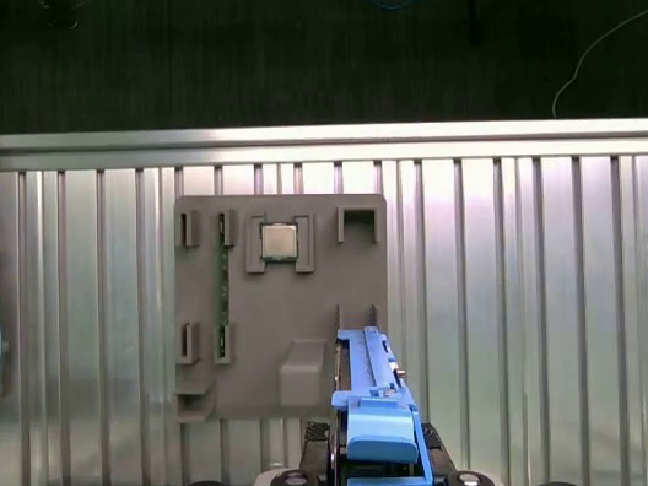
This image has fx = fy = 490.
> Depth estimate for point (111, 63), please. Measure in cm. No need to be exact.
132
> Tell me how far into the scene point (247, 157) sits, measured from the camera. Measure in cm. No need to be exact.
48
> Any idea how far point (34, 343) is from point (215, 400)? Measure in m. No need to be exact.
0.19
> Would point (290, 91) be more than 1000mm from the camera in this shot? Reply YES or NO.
YES
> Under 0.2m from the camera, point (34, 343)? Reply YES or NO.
NO
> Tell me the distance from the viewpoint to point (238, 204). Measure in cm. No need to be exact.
47
